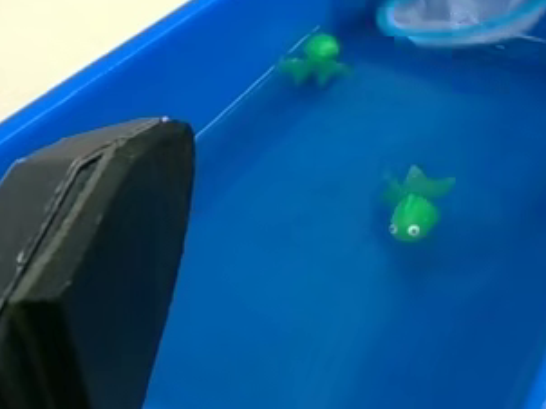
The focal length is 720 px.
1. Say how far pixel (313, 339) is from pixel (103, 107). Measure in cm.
10.7cm.
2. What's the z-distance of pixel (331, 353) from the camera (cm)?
22.4cm.
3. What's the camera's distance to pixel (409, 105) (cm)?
31.8cm.
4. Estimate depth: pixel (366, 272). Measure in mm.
246mm.
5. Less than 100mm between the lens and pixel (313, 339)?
Nope.
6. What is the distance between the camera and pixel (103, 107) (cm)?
25.4cm.
